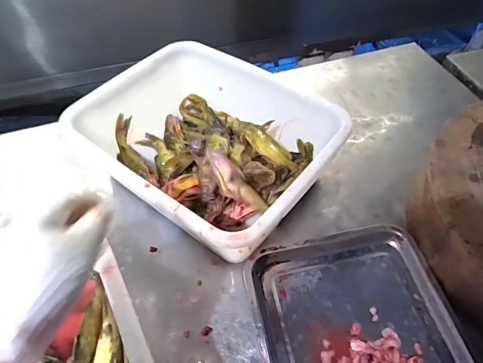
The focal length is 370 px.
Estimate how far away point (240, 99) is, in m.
0.542
